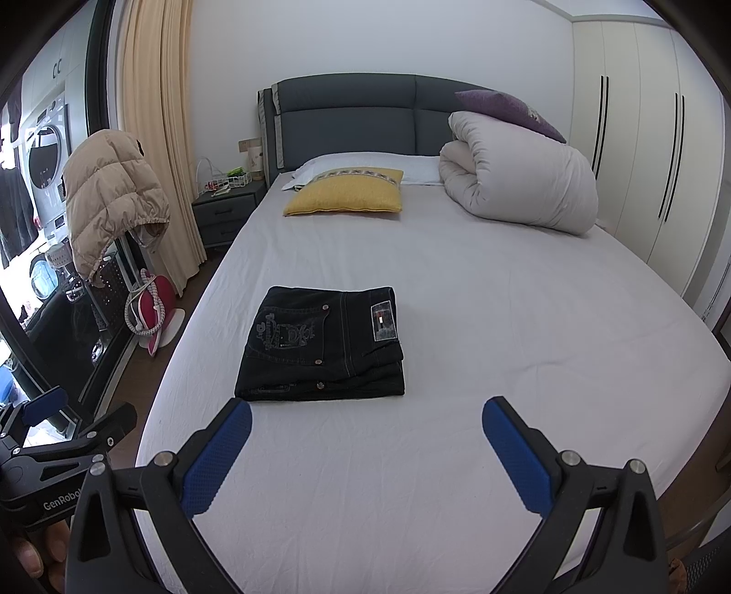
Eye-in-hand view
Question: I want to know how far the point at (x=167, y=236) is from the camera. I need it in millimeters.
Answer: about 1324 millimeters

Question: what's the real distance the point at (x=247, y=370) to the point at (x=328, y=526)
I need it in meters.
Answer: about 0.256 meters

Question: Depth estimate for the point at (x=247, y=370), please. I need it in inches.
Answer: about 15.7 inches

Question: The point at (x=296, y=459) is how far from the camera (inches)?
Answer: about 13.0 inches

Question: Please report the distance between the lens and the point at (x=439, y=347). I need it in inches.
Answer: about 19.1 inches

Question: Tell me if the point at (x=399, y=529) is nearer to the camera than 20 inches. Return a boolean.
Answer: true

